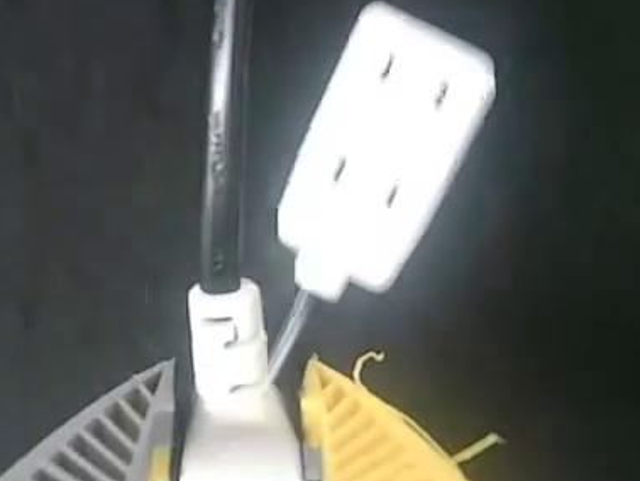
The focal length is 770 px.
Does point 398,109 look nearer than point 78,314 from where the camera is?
Yes

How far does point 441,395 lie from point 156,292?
74 mm

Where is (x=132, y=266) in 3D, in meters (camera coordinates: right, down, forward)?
(-0.046, 0.006, 0.188)

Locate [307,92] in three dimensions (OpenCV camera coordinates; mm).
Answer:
(-3, -35, 182)

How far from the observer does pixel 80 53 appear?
0.606 ft

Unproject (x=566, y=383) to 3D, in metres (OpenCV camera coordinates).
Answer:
(0.058, 0.034, 0.183)

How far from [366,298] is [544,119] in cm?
5.7

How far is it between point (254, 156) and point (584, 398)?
0.316ft

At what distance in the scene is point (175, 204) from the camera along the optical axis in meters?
0.19

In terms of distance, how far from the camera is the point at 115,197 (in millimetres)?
187

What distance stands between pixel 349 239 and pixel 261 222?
0.02 m

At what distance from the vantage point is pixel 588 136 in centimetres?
17.9

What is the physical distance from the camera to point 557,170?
18.0 centimetres

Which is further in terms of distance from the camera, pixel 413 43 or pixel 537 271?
pixel 537 271

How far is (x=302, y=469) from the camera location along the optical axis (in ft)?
0.39

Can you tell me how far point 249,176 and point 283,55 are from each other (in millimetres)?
29

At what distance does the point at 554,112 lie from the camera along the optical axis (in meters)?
0.18

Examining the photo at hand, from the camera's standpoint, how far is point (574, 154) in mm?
180

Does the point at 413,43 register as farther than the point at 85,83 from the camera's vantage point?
No

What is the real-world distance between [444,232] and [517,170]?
0.071 ft

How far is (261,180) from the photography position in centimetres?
18.4
